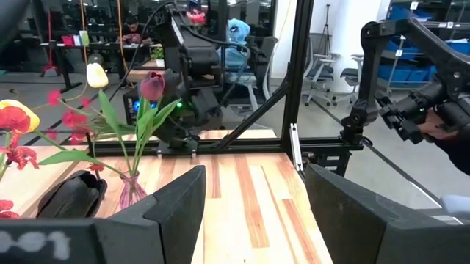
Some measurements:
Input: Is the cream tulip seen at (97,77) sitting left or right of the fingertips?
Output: left
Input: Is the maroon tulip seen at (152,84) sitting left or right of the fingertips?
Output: left
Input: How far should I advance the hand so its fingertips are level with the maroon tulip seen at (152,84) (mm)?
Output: around 293 mm
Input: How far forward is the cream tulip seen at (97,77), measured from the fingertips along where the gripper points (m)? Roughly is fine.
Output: around 0.35 m
